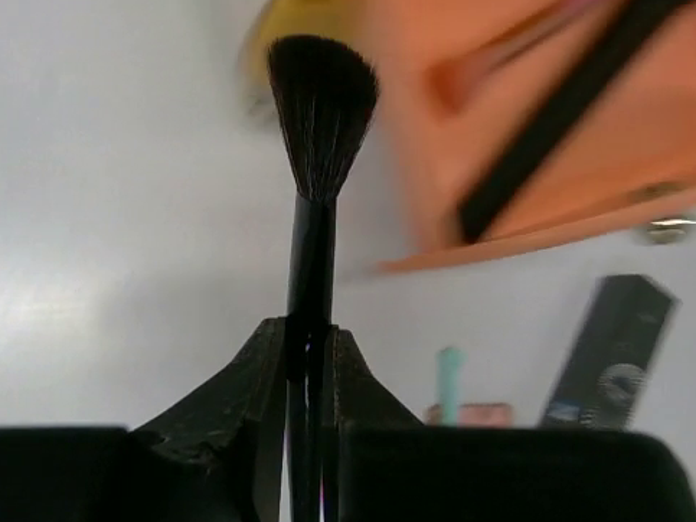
<question>What's the camera's distance to the spot at pixel <646, 364> (mm)?</question>
<answer>412 millimeters</answer>
<question>Compute the depth of the spot at pixel <654, 114> in camera coordinates. Use mm.</question>
<answer>247 millimeters</answer>
<question>Camera distance of the spot at pixel <647, 52> (mm)?</question>
<answer>243 millimeters</answer>
<question>Which is farther out, the spot at pixel <190, 38> or the spot at pixel <617, 117>?</question>
<answer>the spot at pixel <190, 38></answer>
